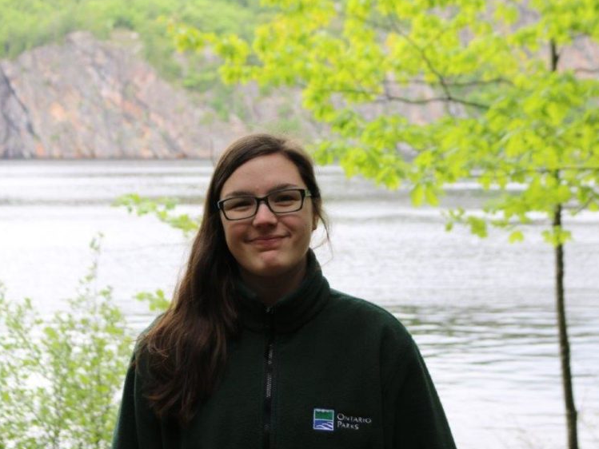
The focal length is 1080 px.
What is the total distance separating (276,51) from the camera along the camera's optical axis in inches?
327

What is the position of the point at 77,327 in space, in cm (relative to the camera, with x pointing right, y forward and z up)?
(-136, 661, -63)

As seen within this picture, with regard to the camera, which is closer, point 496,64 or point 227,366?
point 227,366

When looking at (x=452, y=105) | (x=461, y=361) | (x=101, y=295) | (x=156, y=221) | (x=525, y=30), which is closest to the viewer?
(x=101, y=295)

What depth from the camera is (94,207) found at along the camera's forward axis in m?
74.5

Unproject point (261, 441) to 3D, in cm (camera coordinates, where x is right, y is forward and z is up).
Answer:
(-8, 224, -45)

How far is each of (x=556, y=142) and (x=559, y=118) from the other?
0.16 metres

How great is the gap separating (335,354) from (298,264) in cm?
23

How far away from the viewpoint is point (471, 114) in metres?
8.41

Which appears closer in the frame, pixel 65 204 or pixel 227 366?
pixel 227 366

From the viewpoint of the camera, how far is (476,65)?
27.1 feet

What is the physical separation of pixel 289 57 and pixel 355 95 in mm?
625

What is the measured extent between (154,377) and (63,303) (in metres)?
25.1

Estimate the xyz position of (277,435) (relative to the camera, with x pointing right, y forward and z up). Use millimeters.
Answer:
(-45, 2234, -438)

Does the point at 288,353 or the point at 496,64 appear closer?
the point at 288,353

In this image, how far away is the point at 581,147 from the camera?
678 centimetres

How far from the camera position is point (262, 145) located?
2379mm

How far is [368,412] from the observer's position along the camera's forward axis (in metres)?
2.25

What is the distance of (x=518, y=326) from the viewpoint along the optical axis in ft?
78.4

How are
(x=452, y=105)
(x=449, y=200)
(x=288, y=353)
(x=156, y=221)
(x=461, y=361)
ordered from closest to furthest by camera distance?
(x=288, y=353)
(x=452, y=105)
(x=461, y=361)
(x=156, y=221)
(x=449, y=200)

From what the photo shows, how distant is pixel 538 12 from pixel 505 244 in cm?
4071

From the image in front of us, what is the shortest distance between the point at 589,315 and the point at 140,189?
170ft

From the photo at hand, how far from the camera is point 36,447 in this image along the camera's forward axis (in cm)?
542
